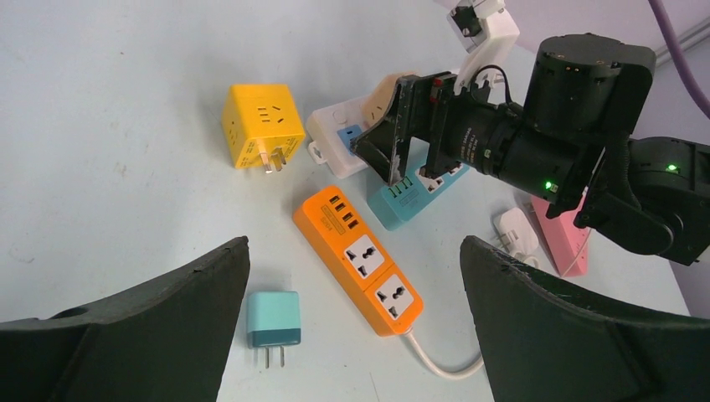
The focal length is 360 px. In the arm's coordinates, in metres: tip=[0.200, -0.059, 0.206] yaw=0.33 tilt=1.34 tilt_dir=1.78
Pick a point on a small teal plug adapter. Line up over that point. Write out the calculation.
Small teal plug adapter: at (272, 306)
Where the gripper would land: (258, 309)
Offset right in the image ≈ 0.011 m
Offset up in the image ≈ 0.004 m
Image right, in the arm's axes = (cos(yaw), sin(yaw)) = (cos(0.33), sin(0.33)) = (0.946, 0.324)
Image up, in the arm's axes = (-sin(yaw), cos(yaw)) = (-0.324, 0.946)
Move = offset right × image right + offset up × image up = 0.011 × (0.946, 0.324) + 0.004 × (-0.324, 0.946) = (0.009, 0.007) m
New position = tip + move = (0.200, -0.059) + (0.009, 0.007) = (0.209, -0.052) m
Length of the move = √(0.009² + 0.007²) = 0.011 m
Lined up before moving (within 0.02 m)? 0.011 < 0.02, so yes
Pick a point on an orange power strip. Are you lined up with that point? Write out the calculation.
Orange power strip: at (358, 261)
Where the gripper would land: (258, 309)
Offset right in the image ≈ 0.091 m
Offset up in the image ≈ 0.051 m
Image right, in the arm's axes = (cos(yaw), sin(yaw)) = (cos(0.33), sin(0.33)) = (0.946, 0.324)
Image up, in the arm's axes = (-sin(yaw), cos(yaw)) = (-0.324, 0.946)
Move = offset right × image right + offset up × image up = 0.091 × (0.946, 0.324) + 0.051 × (-0.324, 0.946) = (0.070, 0.078) m
New position = tip + move = (0.200, -0.059) + (0.070, 0.078) = (0.270, 0.019) m
Length of the move = √(0.070² + 0.078²) = 0.105 m
Lined up (within 0.02 m)? 0.105 ≥ 0.02, so no
